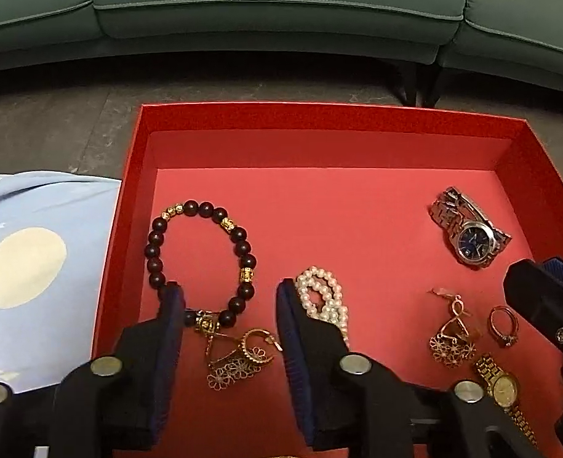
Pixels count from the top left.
Q: Distance of the silver watch @ (472,233) relative to the red tray @ (327,119), in inches?
A: 4.0 inches.
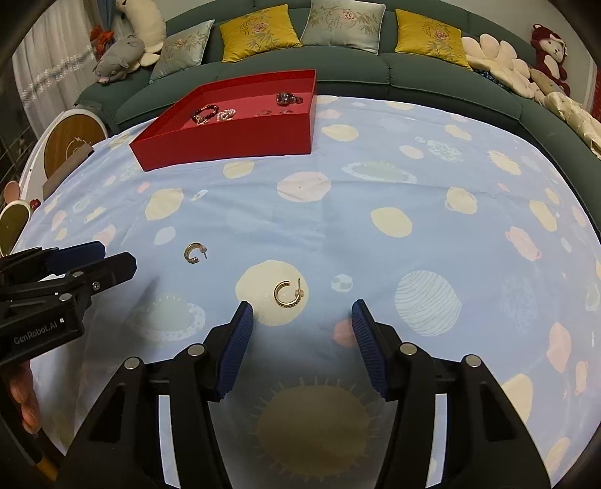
Q: Distance of the surface at (444,301) relative to the red tray @ (233,149), in inches?
A: 9.8 inches.
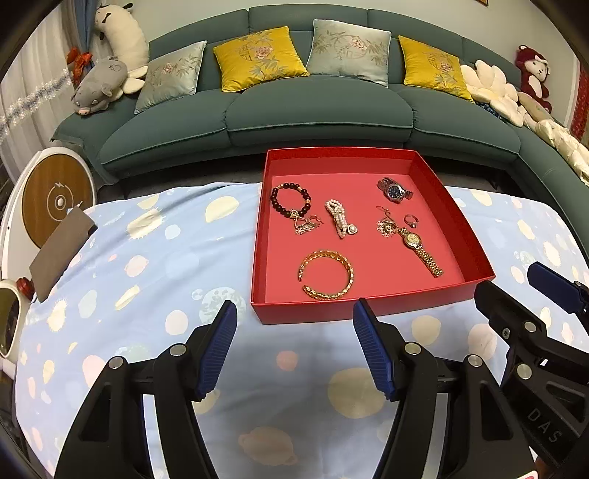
Q: Distance of the shallow red tray @ (381,270) relative to the surface at (184,269), in inches?
A: 8.8 inches.
